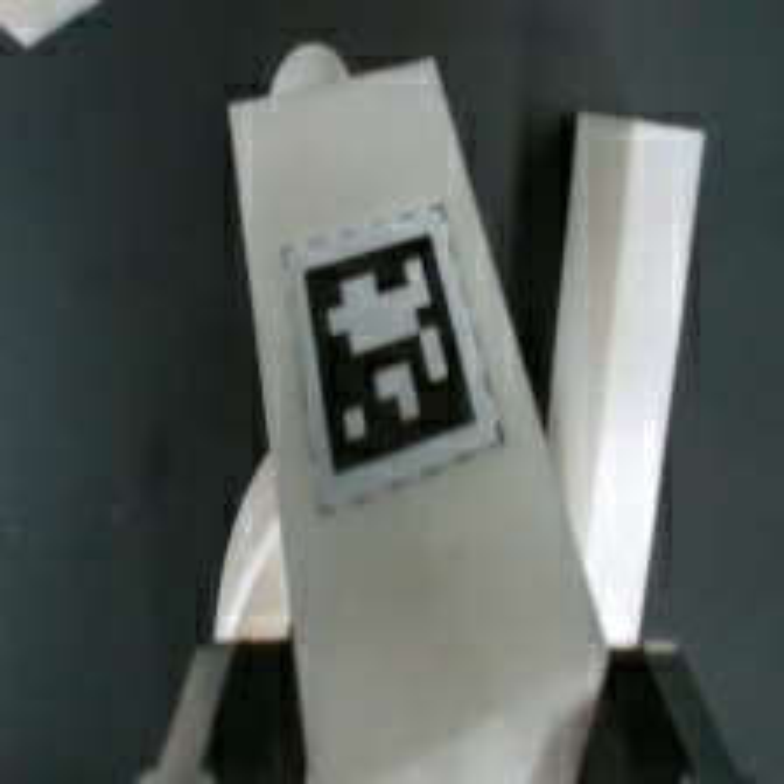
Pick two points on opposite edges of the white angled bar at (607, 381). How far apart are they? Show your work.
Real span ≈ 3.4 cm
Endpoints: (554, 375), (669, 388)
Apparent span = √((669 − 554)² + (388 − 375)²) = 116 px
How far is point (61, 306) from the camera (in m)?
0.151
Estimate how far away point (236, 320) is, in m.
0.161
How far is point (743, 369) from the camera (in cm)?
19.6
